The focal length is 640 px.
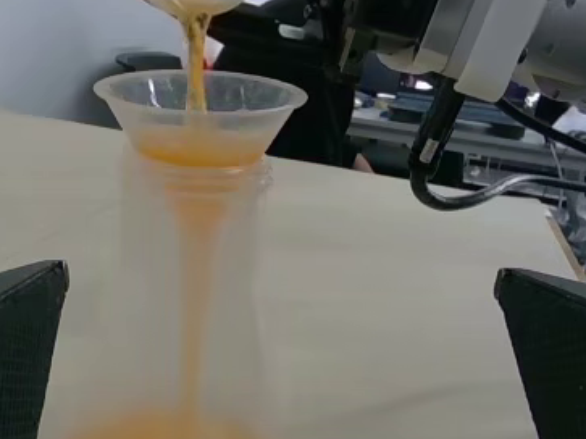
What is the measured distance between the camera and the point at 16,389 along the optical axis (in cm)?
7.6

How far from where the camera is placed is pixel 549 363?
8.8cm

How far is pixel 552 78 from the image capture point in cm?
26.1

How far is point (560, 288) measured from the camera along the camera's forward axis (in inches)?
3.53

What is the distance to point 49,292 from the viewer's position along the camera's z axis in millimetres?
91

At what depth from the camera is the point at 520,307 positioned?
3.92 inches

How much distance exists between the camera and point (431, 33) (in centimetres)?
21.1
